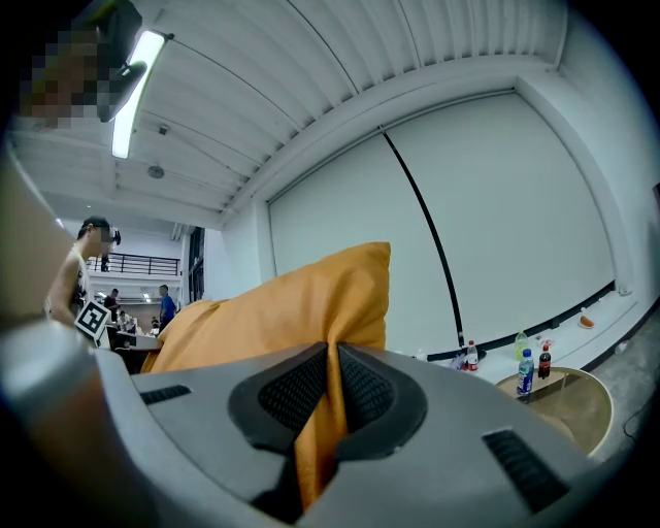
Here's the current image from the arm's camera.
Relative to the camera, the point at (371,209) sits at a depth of 129 cm.
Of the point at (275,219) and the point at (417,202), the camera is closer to the point at (417,202).
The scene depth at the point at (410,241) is 111 cm.
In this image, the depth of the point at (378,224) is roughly 125 cm.
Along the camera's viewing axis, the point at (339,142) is 142 cm out.
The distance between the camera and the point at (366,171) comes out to 133 cm.
